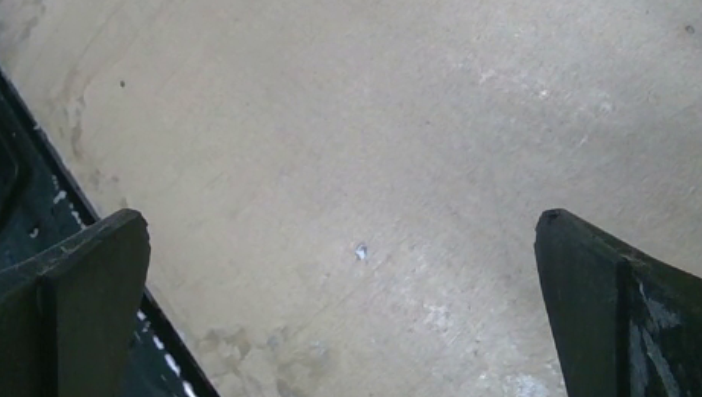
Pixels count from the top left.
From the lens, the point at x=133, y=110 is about 36.9 centimetres away.
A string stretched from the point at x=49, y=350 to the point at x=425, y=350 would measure 15.9 centimetres.
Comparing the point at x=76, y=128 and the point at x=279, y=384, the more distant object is the point at x=76, y=128.
